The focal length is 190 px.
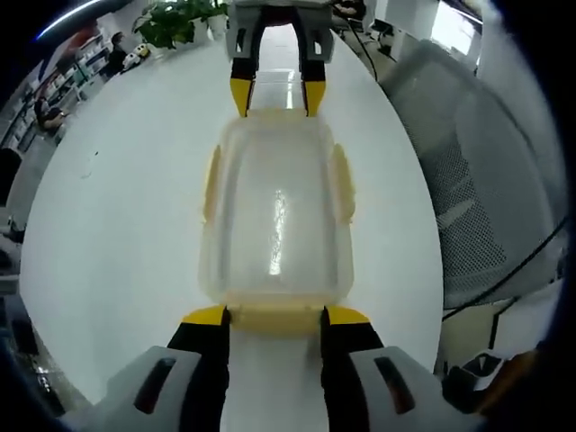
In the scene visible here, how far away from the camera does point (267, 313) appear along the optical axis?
0.10m

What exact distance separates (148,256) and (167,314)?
0.216 ft

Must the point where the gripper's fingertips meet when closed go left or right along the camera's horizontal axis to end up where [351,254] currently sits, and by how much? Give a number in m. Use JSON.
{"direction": "right", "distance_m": 0.062}

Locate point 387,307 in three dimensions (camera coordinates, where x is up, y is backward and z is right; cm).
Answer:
(-8.3, -14.6, 9.6)

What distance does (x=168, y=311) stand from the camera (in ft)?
0.48

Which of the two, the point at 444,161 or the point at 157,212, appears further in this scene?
the point at 444,161

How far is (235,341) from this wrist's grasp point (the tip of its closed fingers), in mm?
71

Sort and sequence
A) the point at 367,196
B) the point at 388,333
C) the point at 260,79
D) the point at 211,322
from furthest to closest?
the point at 260,79 > the point at 367,196 > the point at 388,333 > the point at 211,322

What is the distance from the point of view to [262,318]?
0.10 meters

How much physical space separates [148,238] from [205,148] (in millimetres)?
130

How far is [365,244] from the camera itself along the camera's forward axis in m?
0.17

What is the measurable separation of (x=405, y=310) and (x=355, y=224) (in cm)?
10.4

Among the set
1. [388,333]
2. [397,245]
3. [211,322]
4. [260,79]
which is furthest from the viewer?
[260,79]

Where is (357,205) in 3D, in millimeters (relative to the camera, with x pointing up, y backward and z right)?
(13, -184, 74)

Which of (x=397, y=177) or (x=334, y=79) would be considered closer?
(x=397, y=177)

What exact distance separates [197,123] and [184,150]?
55mm

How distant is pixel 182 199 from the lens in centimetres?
19.0

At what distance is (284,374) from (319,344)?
0.04 m

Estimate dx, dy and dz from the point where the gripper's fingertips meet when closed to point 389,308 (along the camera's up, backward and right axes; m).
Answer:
(-0.034, -0.021, 0.101)

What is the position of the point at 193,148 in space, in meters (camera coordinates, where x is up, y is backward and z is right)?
(0.090, -0.218, -0.118)

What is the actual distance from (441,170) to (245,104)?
28.2 cm

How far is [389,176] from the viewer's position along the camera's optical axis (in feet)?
0.65

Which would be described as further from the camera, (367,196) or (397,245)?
(367,196)

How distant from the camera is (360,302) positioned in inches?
5.87

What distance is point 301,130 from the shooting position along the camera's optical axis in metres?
0.17

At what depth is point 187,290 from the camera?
0.15m

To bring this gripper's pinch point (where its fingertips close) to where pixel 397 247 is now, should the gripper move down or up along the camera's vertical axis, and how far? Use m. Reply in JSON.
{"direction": "up", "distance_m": 0.021}
